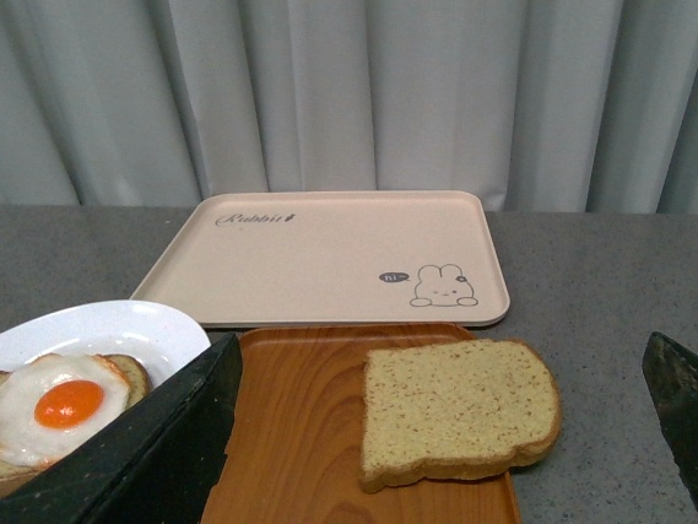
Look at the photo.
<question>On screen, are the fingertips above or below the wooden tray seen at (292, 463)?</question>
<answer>Above</answer>
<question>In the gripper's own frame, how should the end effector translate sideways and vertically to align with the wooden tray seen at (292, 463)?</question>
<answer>Left 0.079 m, down 0.241 m</answer>
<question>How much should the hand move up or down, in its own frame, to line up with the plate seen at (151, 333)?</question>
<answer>Down 0.222 m</answer>
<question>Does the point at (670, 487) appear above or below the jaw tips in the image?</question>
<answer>Below</answer>
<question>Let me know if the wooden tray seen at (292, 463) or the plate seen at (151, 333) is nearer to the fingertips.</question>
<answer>The wooden tray</answer>
